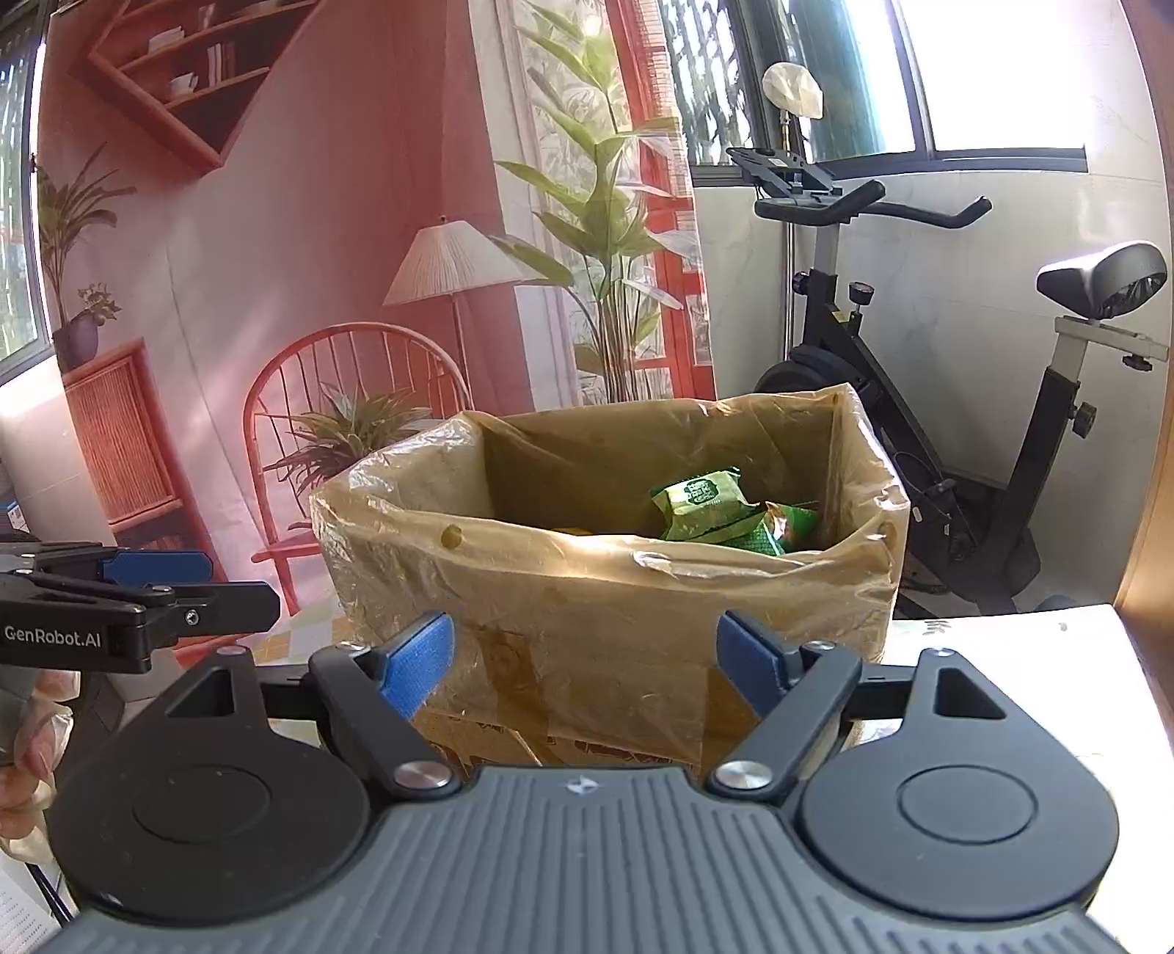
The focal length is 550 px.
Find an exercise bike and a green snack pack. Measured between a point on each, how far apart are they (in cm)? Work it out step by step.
Exercise bike: pixel (968, 528), depth: about 80.2 cm
Green snack pack: pixel (698, 505), depth: about 25.4 cm
Offset across the image: about 63.7 cm
Depth offset = 80.2 - 25.4 = 54.8 cm
Distance = sqrt(offset across the image^2 + depth offset^2) = sqrt(63.7^2 + 54.8^2) = 84.0 cm
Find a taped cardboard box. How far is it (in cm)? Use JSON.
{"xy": [580, 637], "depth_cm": 22.5}
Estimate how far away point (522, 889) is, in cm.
4.0
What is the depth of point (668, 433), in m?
0.378
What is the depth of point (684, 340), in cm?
103.0
